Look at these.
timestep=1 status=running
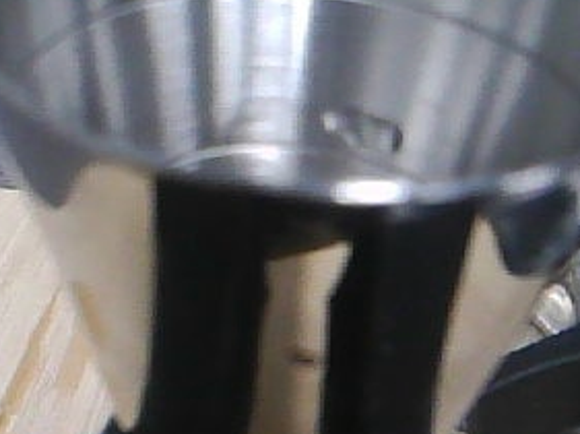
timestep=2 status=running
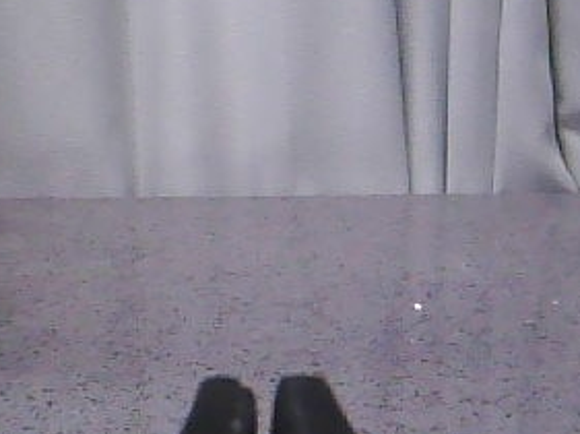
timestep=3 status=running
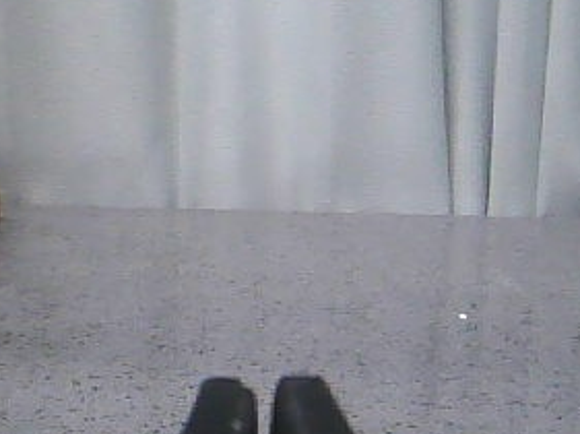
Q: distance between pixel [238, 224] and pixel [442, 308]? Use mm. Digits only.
193
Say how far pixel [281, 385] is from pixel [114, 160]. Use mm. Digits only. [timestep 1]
19
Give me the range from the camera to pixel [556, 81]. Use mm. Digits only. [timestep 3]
692
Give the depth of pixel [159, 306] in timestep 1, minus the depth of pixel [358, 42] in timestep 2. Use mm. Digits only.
-628
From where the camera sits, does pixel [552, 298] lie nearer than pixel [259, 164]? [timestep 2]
Yes.
